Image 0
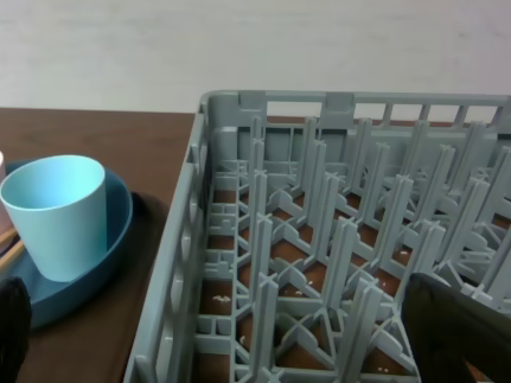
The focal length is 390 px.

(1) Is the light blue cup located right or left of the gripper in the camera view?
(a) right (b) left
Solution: (b) left
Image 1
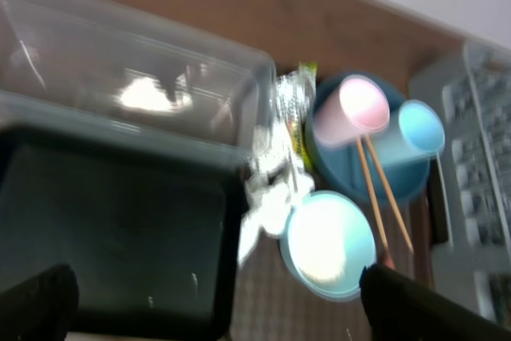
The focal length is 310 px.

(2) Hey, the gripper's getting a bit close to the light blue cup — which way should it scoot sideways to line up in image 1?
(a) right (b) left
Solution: (a) right
